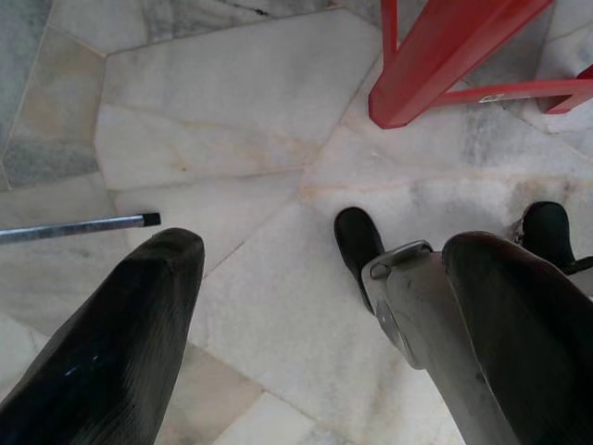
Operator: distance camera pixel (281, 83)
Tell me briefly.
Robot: Estimated at 631 mm.
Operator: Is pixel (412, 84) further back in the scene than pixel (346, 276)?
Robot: No.
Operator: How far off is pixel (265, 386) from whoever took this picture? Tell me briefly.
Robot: Depth: 662 mm.
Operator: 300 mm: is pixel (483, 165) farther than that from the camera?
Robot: Yes.
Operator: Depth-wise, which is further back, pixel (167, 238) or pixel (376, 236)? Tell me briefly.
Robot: Pixel (376, 236), by depth.
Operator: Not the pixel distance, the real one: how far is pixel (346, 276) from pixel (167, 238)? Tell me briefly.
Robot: Looks like 576 mm.
